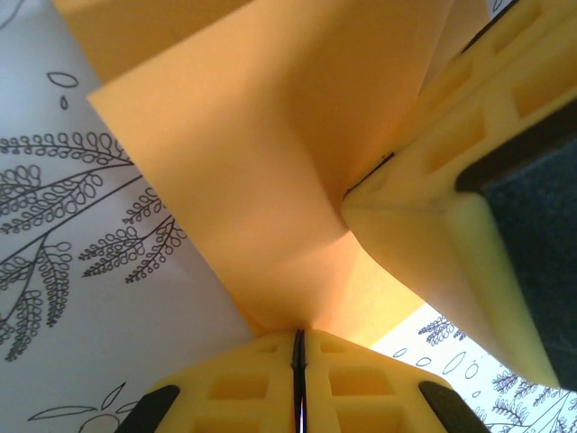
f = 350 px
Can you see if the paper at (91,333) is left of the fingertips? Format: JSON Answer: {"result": true}
